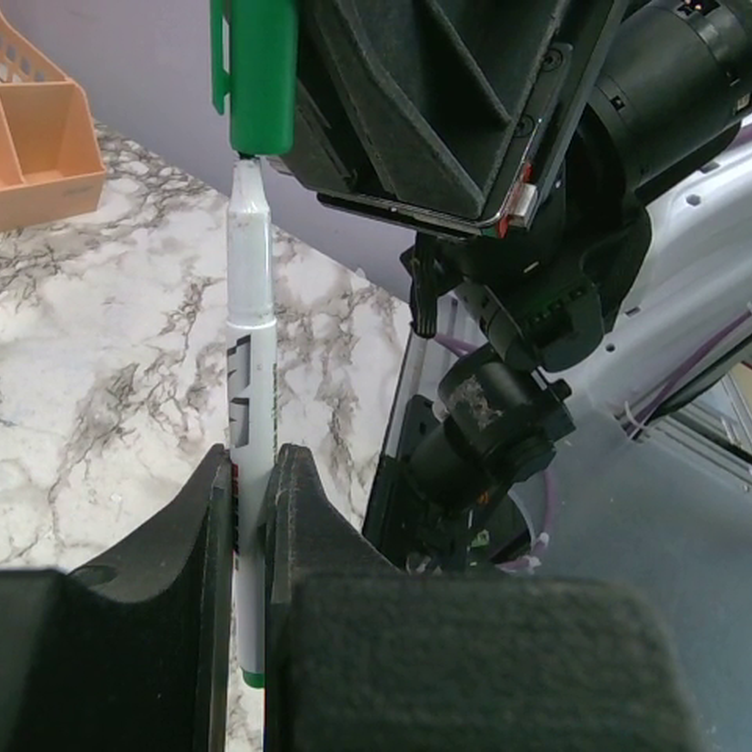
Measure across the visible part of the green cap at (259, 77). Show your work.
Real size ≈ 1.4 cm
Endpoints: (212, 77), (295, 77)
Size in pixels = 295 - 212 = 83 px
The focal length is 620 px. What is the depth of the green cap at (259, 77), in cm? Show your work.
Depth = focal length × real size / size in pixels = 620 × 1.4 / 83 = 10.5 cm
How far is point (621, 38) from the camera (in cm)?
21.8
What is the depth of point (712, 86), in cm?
21.1
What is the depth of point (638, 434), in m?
0.727
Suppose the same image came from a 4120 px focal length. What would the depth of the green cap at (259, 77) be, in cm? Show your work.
Depth = focal length × real size / size in pixels = 4120 × 1.4 / 83 = 69.5 cm
